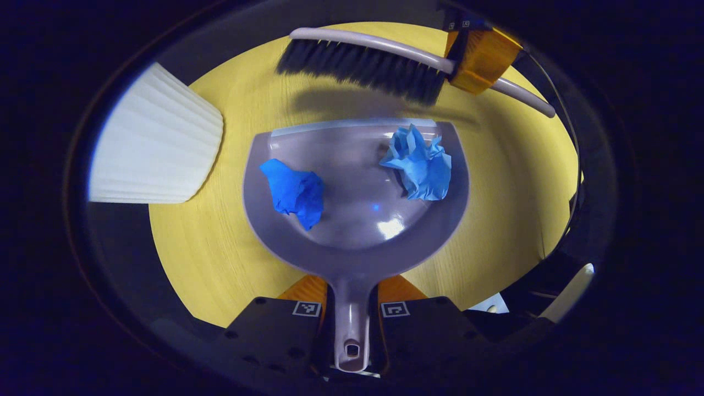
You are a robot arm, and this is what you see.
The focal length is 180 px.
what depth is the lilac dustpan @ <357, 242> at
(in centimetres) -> 16.0 centimetres
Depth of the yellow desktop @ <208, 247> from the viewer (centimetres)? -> 18.9 centimetres
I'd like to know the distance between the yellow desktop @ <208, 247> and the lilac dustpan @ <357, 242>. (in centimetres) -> 22.2 centimetres
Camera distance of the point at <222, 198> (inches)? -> 7.4 inches
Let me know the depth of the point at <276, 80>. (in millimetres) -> 190 millimetres
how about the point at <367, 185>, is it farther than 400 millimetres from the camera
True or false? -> false
